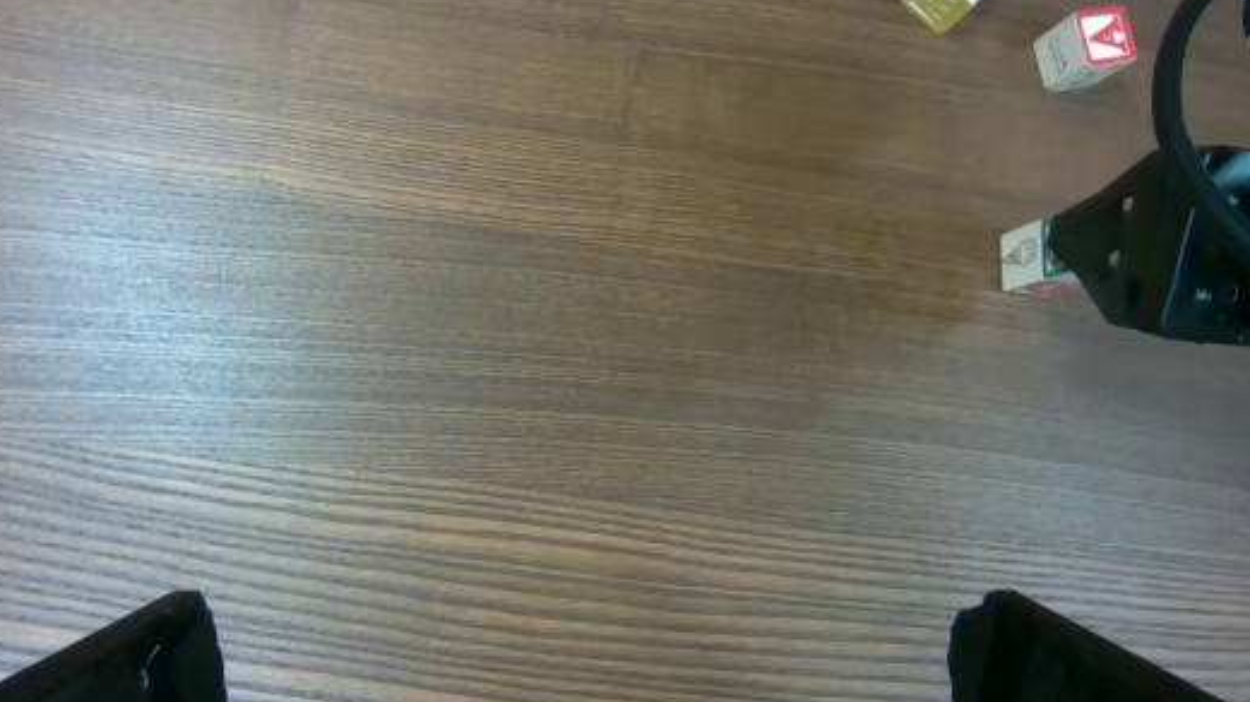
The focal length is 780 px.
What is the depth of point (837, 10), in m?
0.407
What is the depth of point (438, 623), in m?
0.342
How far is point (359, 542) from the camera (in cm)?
34.2
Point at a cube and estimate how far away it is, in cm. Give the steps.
Location: (1087, 46)
Endpoints: (1075, 14), (1095, 83)
Size in pixels = √((1095 - 1075)² + (83 - 14)²) = 72 px
Real size ≈ 3.8 cm
Depth = focal length · real size / size in pixels = 780 · 3.8 / 72 = 41.2 cm
